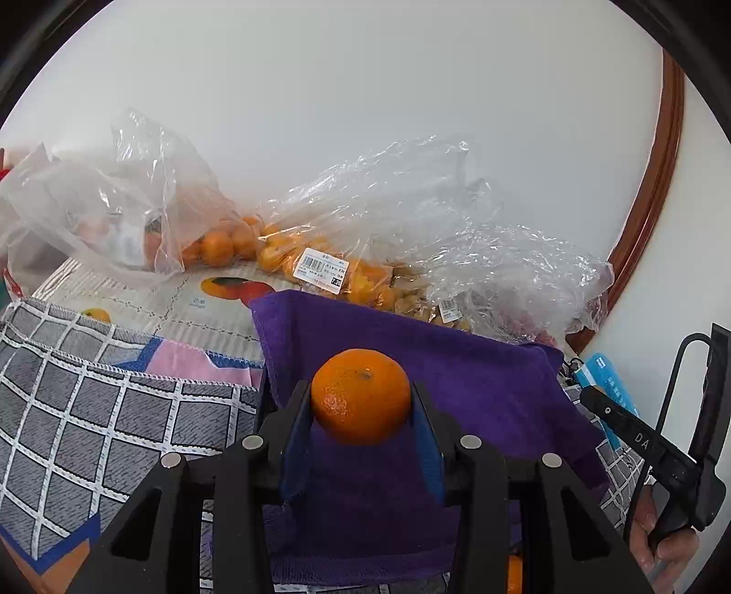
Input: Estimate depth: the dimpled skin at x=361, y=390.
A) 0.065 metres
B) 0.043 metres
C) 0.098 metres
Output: C
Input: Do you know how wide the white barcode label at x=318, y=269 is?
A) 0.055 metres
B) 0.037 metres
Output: B
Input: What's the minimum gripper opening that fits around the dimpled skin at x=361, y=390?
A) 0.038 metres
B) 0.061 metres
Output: A
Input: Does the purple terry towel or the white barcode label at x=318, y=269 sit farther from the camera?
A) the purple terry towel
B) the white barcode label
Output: B
